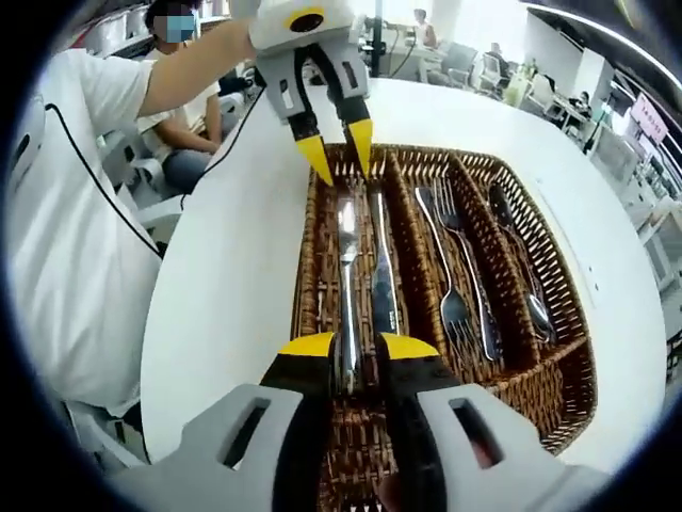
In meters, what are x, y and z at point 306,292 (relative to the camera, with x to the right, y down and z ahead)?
(-0.030, 0.034, 0.138)

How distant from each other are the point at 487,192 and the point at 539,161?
310 mm

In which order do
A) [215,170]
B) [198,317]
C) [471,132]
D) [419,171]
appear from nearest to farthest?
[198,317] < [419,171] < [215,170] < [471,132]

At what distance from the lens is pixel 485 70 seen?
2113mm

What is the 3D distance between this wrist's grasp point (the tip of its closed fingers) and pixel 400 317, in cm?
5.4

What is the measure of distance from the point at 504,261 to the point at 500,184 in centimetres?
14.1

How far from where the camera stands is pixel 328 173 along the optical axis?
0.181 m

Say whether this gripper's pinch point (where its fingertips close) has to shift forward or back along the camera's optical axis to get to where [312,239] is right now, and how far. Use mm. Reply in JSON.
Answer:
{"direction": "forward", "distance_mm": 37}

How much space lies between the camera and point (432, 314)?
0.453 ft

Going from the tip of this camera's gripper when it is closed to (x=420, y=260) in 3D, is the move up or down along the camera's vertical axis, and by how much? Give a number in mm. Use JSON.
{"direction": "up", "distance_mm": 39}

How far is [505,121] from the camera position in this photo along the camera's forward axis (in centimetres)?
47.6

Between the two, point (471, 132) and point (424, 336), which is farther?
point (471, 132)

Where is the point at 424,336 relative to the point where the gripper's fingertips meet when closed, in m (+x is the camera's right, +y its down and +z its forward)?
(0.040, 0.015, 0.019)

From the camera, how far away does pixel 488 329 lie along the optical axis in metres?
0.164

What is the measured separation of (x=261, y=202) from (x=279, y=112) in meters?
0.127

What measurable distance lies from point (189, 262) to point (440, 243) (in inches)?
10.60

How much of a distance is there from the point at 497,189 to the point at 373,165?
6.52 inches

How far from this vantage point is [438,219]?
232mm

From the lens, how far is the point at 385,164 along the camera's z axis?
0.252m

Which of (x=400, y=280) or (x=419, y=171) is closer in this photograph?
(x=400, y=280)

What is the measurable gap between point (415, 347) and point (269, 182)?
0.258 m

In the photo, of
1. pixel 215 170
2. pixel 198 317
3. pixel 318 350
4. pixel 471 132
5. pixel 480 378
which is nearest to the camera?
pixel 318 350

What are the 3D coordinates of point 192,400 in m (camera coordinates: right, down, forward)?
(-0.142, 0.142, 0.121)

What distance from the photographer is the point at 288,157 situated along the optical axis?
12.03 inches

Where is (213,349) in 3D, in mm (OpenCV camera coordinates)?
(-123, 97, 153)

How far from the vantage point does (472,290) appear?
188 millimetres

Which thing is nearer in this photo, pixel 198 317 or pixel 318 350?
pixel 318 350
